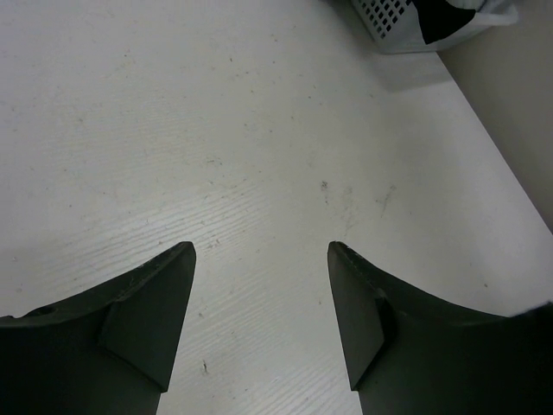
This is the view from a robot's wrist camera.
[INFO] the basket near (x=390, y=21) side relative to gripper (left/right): right
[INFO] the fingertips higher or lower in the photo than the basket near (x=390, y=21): lower
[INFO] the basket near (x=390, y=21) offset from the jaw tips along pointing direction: 15.3 inches
